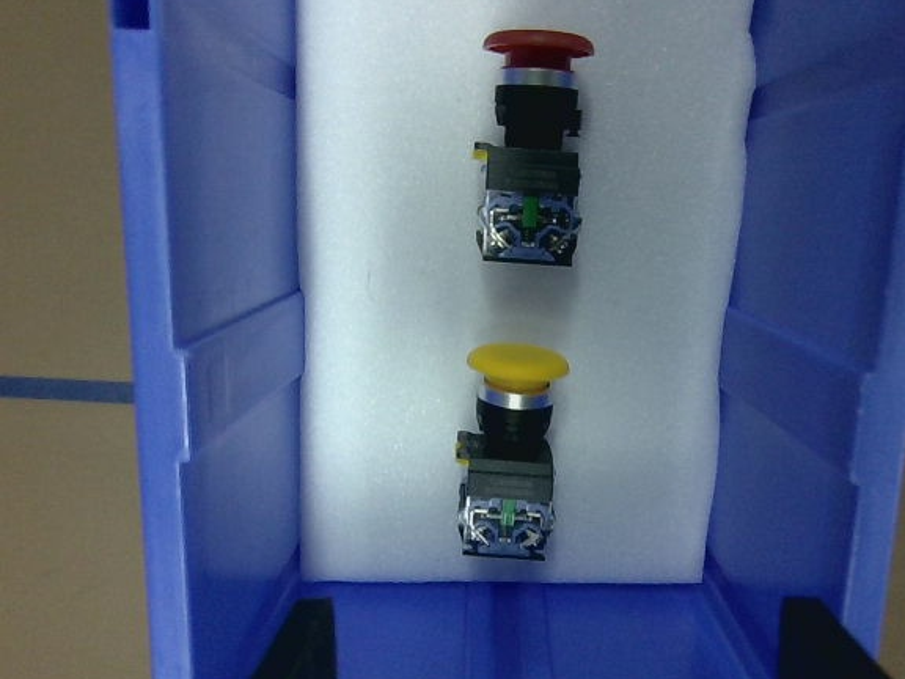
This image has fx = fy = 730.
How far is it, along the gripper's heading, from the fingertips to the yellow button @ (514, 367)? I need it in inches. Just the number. 4.3
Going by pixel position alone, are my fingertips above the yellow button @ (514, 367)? no
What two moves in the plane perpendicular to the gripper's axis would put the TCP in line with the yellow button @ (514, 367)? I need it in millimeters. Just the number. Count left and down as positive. (11, -39)
